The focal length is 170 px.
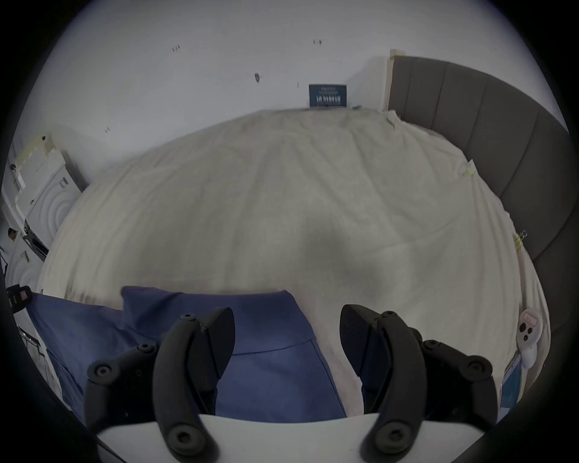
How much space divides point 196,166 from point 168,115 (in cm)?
62.5

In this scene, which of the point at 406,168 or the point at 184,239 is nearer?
the point at 184,239

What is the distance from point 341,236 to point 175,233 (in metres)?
0.24

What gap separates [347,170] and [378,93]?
733mm

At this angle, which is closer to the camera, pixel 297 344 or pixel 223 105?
pixel 297 344

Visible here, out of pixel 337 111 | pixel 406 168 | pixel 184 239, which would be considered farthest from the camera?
pixel 337 111

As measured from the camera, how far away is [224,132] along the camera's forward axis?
496mm

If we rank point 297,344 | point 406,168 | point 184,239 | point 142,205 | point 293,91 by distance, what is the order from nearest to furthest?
point 297,344 → point 184,239 → point 406,168 → point 142,205 → point 293,91

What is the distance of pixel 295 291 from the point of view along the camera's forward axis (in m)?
0.16

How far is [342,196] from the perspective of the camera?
22.9 centimetres

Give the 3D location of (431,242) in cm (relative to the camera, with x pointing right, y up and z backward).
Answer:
(17.7, -1.3, -16.7)

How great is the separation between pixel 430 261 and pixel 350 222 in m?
0.11

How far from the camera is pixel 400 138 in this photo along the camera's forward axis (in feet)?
1.11

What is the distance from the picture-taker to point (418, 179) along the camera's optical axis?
0.23 m

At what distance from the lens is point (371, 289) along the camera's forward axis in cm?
15.3

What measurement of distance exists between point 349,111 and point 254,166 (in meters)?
0.53

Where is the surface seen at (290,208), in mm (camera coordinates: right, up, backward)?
(1, 31, -228)

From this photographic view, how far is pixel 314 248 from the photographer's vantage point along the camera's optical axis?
0.616ft

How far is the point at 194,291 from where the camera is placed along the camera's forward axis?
0.561 ft

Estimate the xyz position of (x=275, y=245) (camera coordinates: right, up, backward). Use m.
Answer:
(-0.017, -0.016, -0.197)

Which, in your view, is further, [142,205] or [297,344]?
[142,205]

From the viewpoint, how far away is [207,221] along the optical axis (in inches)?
9.18

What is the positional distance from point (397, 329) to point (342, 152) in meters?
0.32
